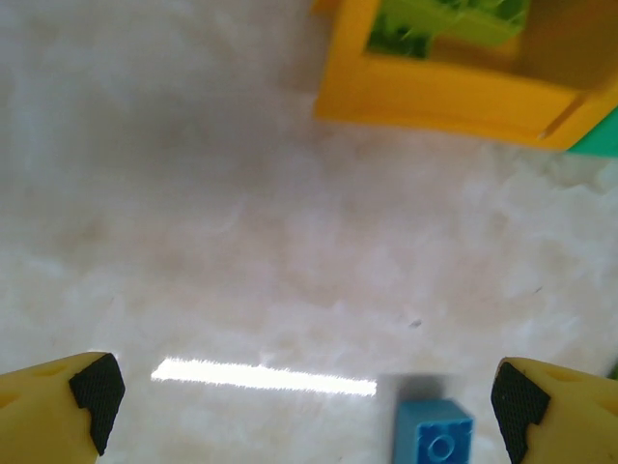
(1) Quick one: gripper-relative move to the orange bin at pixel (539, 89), all three components? Answer in cm. Count left and up and forward as positive.
Solution: [-9.2, 5.9, 9.0]
(2) From the tips of the fingers, how far forward along the approach axis is the blue lego at pixel (432, 429)? Answer in cm.
Solution: 5.8
(3) Work out how far left or right the blue lego at pixel (432, 429) is from the claw. Answer in cm. Positive means left.
Solution: -6.4
